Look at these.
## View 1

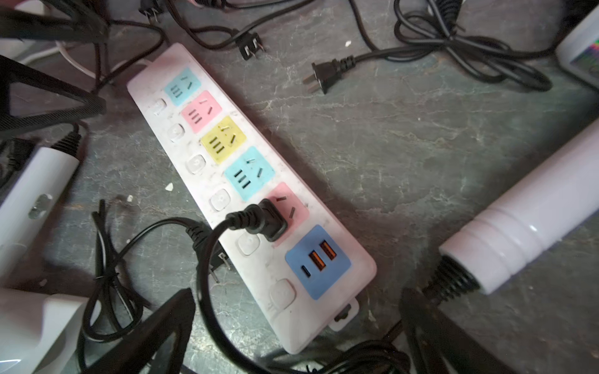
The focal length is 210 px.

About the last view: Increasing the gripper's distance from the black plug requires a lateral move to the right.
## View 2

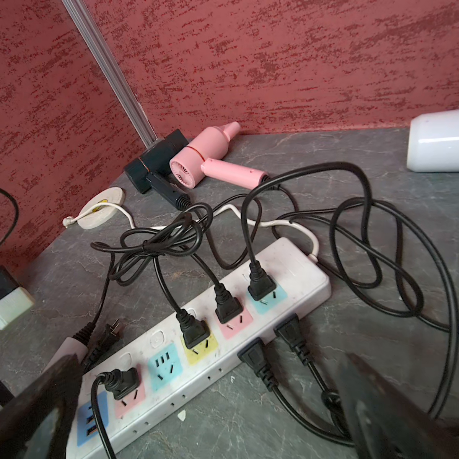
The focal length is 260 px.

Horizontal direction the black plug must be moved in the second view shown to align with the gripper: left.
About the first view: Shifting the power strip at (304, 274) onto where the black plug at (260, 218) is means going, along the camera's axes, 0.03 m left, 0.04 m up and 0.01 m back.
